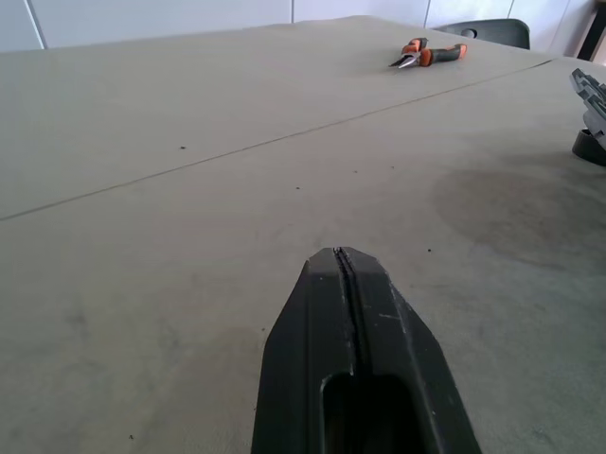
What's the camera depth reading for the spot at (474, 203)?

21.5 centimetres

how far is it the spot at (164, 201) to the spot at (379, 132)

16.9 centimetres

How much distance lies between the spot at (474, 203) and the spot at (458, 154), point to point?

6.2 centimetres

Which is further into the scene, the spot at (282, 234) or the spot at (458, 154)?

the spot at (458, 154)

